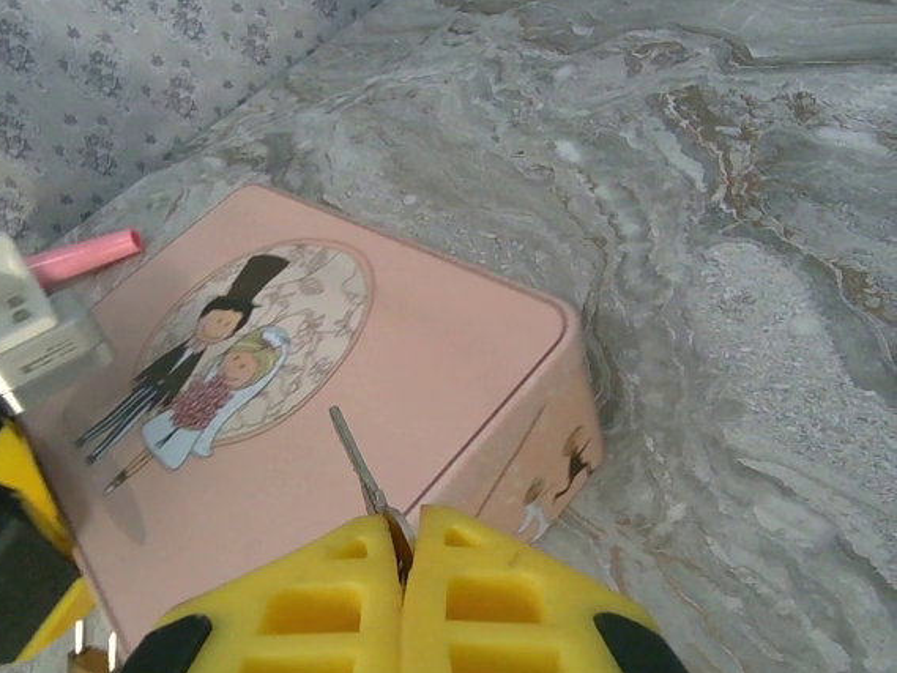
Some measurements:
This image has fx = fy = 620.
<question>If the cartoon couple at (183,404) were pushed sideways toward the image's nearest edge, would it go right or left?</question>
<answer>Left</answer>
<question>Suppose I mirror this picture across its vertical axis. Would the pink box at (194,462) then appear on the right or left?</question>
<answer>Right</answer>
